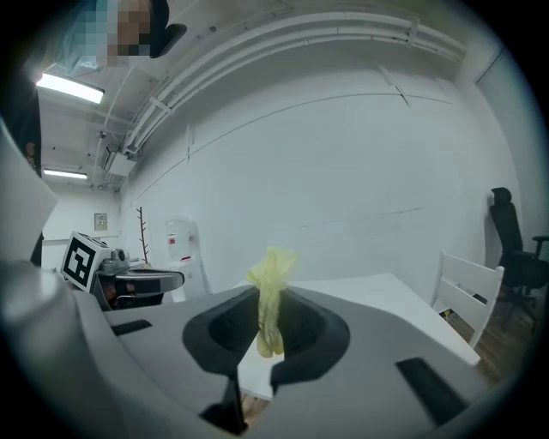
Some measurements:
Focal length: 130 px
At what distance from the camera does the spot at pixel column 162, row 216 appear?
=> 60.9 inches
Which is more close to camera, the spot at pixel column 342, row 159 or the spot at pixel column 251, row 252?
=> the spot at pixel column 342, row 159
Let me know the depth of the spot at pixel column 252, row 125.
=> 43.0 inches
